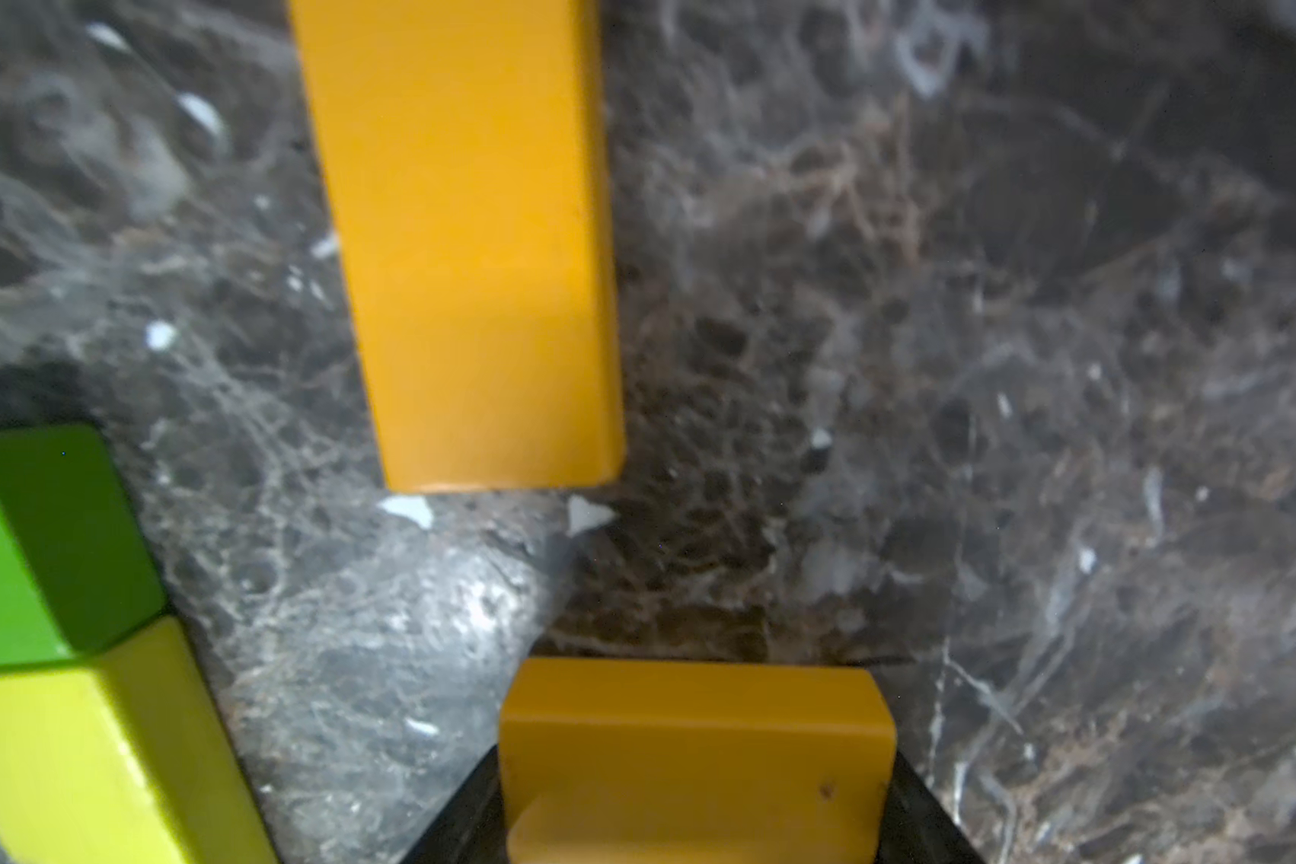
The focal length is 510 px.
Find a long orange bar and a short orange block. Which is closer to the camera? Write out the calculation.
Long orange bar: at (467, 238), depth ≈ 5.7 cm
Short orange block: at (694, 727), depth ≈ 7.7 cm
Compare the depths: 5.7 < 7.7
Closer: long orange bar
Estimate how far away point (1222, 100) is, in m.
0.066
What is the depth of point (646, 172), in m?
0.068
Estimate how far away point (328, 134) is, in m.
0.054
